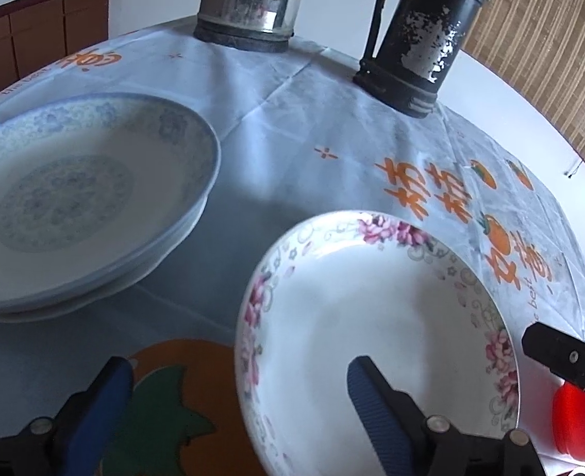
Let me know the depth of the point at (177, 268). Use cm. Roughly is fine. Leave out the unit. 15
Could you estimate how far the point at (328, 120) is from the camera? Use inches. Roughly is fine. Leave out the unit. 12
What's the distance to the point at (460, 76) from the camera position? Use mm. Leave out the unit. 1361
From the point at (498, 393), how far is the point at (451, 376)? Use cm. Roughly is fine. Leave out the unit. 4
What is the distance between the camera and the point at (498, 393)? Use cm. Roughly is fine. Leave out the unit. 15
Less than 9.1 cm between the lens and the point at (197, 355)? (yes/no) no
